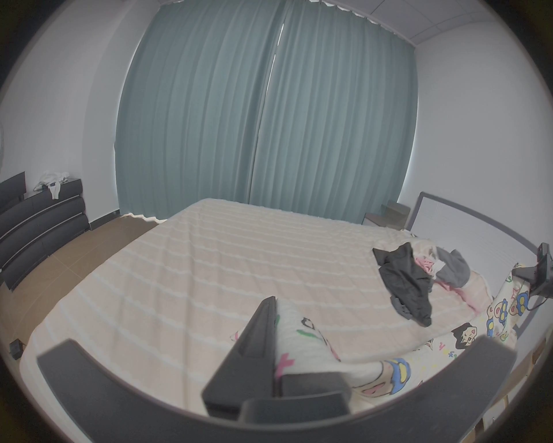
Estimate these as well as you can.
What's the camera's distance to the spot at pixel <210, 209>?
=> Maybe 91.9 cm.
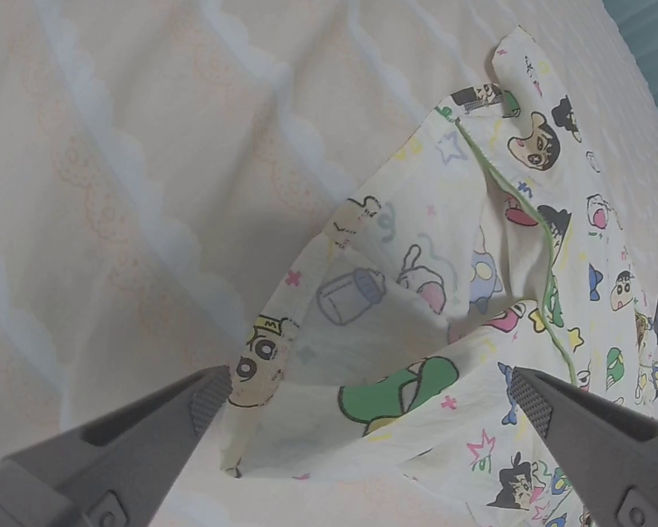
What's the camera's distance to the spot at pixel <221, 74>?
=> Maybe 12.2 cm.
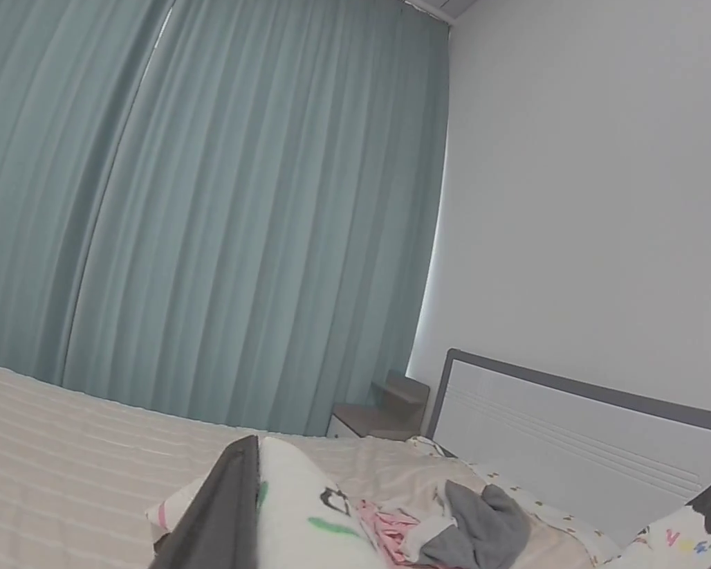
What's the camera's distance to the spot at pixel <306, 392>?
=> Maybe 172.3 cm.
